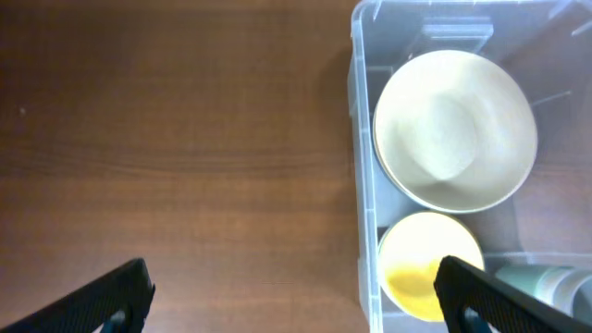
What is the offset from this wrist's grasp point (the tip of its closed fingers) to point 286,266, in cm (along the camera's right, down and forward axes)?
(-1.4, 10.3, 31.6)

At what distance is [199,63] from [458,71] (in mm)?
373

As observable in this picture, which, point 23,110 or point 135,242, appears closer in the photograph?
point 135,242

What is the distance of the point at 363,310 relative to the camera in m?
0.394

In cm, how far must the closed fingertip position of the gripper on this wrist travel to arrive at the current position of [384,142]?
31.7

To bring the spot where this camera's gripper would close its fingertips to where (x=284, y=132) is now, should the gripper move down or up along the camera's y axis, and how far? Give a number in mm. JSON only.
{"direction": "up", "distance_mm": 85}

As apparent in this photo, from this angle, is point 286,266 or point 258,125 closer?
point 286,266

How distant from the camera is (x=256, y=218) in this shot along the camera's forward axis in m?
0.423

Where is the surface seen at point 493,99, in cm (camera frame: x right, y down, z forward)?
(26.2, -9.1, 39.7)

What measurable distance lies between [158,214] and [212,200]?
78 mm

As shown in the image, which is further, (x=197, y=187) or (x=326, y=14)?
(x=326, y=14)

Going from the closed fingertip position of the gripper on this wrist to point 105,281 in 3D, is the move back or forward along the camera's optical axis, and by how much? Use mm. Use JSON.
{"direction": "back", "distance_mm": 20}

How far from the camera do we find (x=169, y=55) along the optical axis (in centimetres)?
46.8

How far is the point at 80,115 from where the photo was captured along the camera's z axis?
449 mm

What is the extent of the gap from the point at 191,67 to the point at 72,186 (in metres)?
0.246

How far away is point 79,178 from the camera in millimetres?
431

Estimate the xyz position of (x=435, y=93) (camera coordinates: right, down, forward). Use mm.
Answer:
(192, -102, 415)

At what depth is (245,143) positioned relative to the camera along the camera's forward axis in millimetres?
443

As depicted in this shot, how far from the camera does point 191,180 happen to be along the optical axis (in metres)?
0.432

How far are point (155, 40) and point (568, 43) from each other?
56.2 cm

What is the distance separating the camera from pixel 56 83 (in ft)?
1.502

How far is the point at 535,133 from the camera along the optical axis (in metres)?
0.371

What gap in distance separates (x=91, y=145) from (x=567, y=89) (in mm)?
733

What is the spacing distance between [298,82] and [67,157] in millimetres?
360

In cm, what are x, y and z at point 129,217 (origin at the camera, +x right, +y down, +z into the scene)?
(-23.7, 7.1, 42.1)
